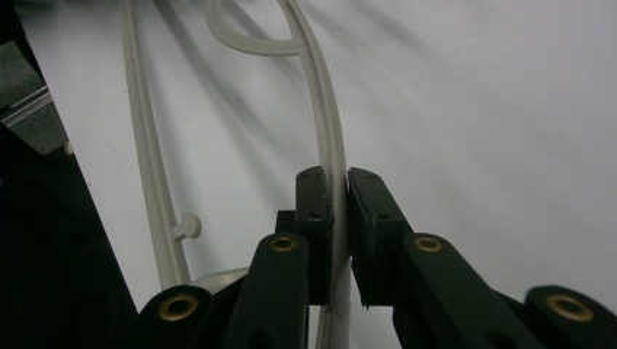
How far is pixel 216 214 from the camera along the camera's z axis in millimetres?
188

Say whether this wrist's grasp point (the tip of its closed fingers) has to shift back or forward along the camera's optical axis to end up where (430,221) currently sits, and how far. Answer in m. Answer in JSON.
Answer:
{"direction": "forward", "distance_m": 0.056}

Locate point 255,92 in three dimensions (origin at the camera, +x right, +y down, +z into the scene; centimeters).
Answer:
(-3.7, -5.7, 22.1)

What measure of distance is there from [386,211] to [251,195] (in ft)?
0.403

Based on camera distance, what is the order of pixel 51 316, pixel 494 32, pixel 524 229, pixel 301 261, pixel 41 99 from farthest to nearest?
pixel 41 99
pixel 51 316
pixel 494 32
pixel 524 229
pixel 301 261

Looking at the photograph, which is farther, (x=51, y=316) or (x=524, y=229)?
(x=51, y=316)

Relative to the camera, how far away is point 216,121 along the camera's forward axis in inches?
8.50

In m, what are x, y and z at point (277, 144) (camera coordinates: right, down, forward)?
(-0.020, -0.019, 0.202)

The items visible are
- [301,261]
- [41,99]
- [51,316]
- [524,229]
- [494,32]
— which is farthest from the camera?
[41,99]

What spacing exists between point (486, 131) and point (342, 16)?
134mm

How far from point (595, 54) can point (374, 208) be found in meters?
0.213

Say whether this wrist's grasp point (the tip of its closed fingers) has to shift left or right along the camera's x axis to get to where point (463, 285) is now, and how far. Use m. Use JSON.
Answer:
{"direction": "right", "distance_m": 0.019}

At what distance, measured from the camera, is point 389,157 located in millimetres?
187

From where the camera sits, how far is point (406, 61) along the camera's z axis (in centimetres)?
21.3

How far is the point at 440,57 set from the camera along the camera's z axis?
0.211 metres

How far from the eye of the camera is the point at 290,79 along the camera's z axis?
0.725ft

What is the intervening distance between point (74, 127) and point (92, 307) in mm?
152

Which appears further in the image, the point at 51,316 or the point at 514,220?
the point at 51,316

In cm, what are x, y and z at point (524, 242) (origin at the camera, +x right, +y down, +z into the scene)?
(10.9, 3.4, 15.8)

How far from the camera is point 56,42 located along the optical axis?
0.275 m

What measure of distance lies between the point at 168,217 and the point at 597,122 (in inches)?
9.90

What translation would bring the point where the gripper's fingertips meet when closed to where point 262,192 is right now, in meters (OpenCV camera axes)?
(-0.036, 0.005, 0.077)

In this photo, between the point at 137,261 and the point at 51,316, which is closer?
the point at 137,261

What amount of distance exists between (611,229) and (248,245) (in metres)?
0.185

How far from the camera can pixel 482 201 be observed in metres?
0.169

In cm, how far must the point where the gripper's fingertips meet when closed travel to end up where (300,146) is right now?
9.1

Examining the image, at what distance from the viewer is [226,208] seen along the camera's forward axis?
18.9 cm
